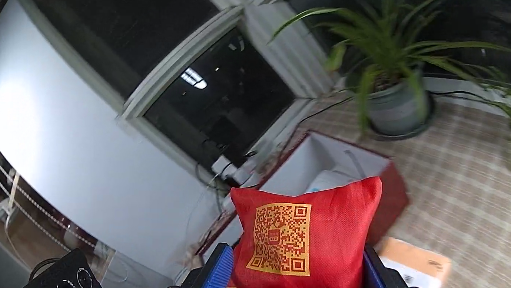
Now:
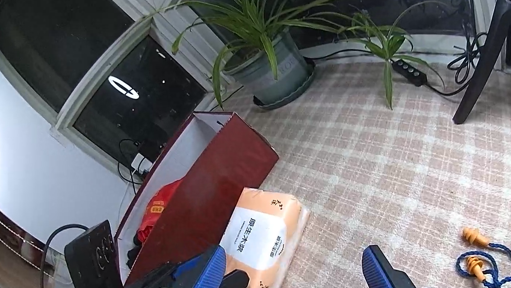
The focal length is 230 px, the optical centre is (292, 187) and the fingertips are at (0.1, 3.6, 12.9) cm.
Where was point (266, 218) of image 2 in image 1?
[426, 278]
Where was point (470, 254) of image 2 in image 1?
out of view
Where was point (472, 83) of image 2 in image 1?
out of view
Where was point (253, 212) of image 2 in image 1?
[408, 269]
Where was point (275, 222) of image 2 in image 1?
[434, 283]
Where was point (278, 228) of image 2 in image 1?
out of view
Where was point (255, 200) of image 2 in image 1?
[408, 256]
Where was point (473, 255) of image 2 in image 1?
out of view
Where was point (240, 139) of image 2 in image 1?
[390, 185]
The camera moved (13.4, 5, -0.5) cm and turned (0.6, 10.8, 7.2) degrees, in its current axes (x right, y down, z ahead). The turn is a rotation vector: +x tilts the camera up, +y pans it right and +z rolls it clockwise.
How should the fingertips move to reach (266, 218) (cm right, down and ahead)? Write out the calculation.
Match in image 1: (426, 278)
Lens distortion: too large to triangulate
Estimated depth ~ 22.8 cm
Right of the camera = (x - centre x) * depth / focal length = (266 - 292) * 22.8 / 230 = -2.6 cm
Down from the camera = (y - centre y) * depth / focal length = (218 - 187) * 22.8 / 230 = 3.1 cm
Offset = (right, down, depth) - fingertips = (-2.6, 3.1, 22.8) - (0.1, 3.6, 12.9) = (-2.7, -0.5, 9.9) cm
Between the fingers? no
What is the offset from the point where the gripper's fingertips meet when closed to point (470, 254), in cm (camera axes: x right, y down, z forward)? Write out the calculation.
Match in image 1: out of view, so can't triangulate
Estimated depth ~ 13.8 cm
Right of the camera ~ 14.4 cm
Down from the camera ~ 5.4 cm
Offset = (right, down, depth) - fingertips = (14.4, 5.4, 13.8) - (0.1, 3.6, 12.9) = (14.3, 1.8, 0.9) cm
Between the fingers? no
